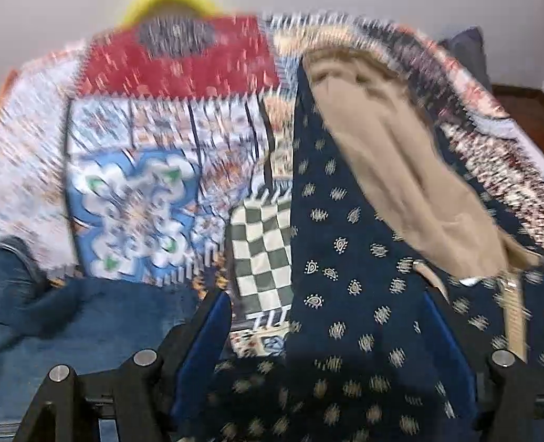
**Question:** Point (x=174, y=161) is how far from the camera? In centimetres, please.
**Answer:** 28.2 centimetres

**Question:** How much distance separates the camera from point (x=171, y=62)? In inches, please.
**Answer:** 12.1 inches

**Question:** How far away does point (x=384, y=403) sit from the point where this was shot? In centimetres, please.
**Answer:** 15.8 centimetres

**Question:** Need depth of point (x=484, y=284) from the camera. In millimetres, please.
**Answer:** 175 millimetres

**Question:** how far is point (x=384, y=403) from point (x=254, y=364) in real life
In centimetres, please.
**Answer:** 8.2 centimetres

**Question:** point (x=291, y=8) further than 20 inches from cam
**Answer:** yes

